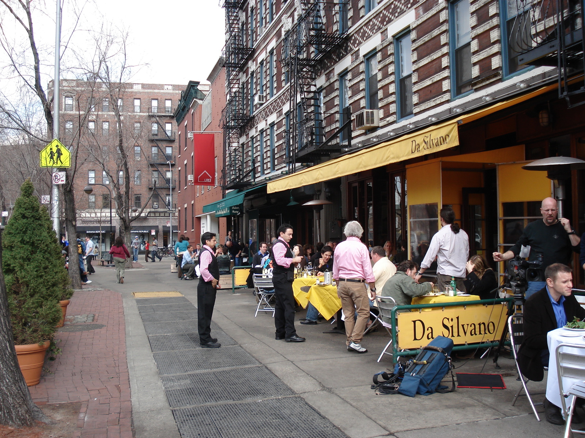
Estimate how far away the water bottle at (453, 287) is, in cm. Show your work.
Edges: (453, 276), (451, 295)
True size: about 26.4 cm
Size in pixels = sqrt((453 - 451)^2 + (295 - 276)^2) = 19 px
Focal length: about 520 px
Distance = focal length * true size / size in pixels = 520 * 26.4 / 19 = 722.5 cm
